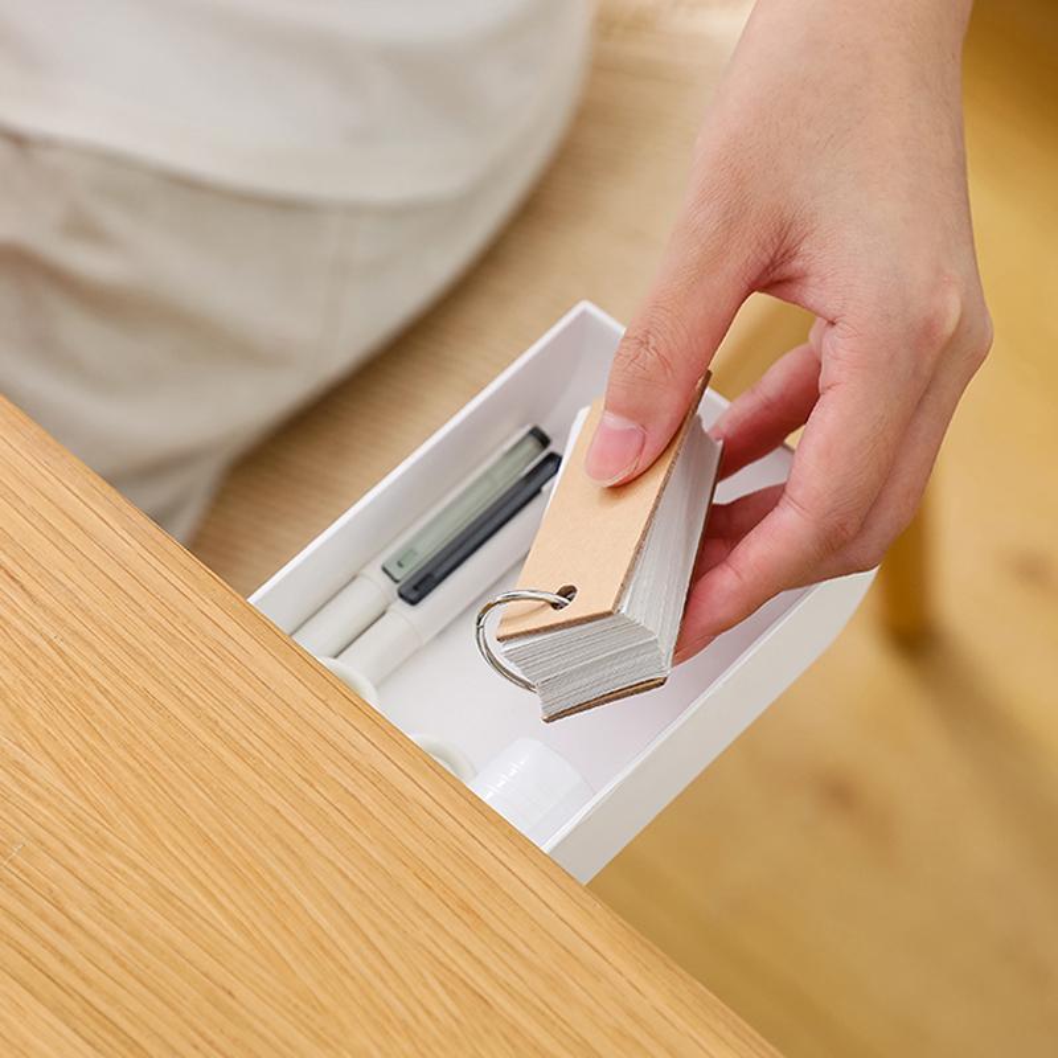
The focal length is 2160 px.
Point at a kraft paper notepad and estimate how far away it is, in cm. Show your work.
Location: (611, 574)
Endpoints: (548, 720), (704, 381)
Span in the image = sqrt((704 - 548)^2 + (720 - 381)^2) = 373 px
True span ≈ 8.7 cm
Distance from the camera = focal length * true span / span in the image = 2160 * 8.7 / 373 = 50.4 cm
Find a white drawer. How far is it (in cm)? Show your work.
Location: (499, 709)
Endpoints: (404, 466), (716, 751)
Span in the image = sqrt((716 - 404)^2 + (751 - 466)^2) = 423 px
True span ≈ 11.4 cm
Distance from the camera = focal length * true span / span in the image = 2160 * 11.4 / 423 = 58.2 cm
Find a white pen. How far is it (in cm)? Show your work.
Location: (415, 548)
Endpoints: (307, 648), (542, 431)
Span in the image = sqrt((542 - 307)^2 + (648 - 431)^2) = 320 px
True span ≈ 8.8 cm
Distance from the camera = focal length * true span / span in the image = 2160 * 8.8 / 320 = 59.4 cm
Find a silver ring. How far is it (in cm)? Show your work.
Location: (503, 602)
Endpoints: (491, 665), (532, 589)
Span in the image = sqrt((532 - 491)^2 + (665 - 589)^2) = 86 px
True span ≈ 2.0 cm
Distance from the camera = focal length * true span / span in the image = 2160 * 2.0 / 86 = 50.2 cm
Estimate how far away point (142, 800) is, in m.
0.438
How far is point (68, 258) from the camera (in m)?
0.654
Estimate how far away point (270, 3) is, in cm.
64.7
